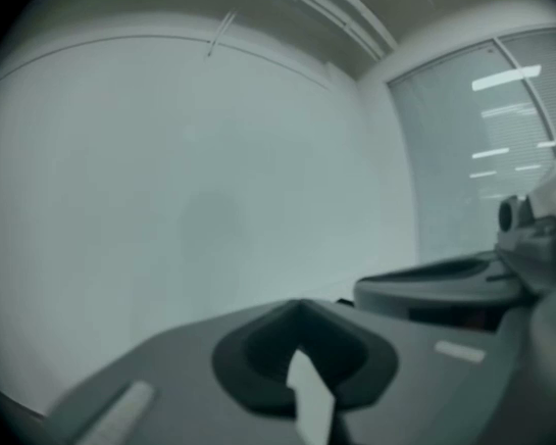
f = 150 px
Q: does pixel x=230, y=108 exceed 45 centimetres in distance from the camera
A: Yes.
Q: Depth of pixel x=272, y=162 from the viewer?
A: 65.0 centimetres.
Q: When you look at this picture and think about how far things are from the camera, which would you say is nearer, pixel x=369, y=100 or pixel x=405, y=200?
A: Pixel x=405, y=200.
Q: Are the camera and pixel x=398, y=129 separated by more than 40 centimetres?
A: Yes.
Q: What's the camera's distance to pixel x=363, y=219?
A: 91.3 centimetres.
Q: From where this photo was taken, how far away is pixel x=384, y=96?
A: 88.3 centimetres.
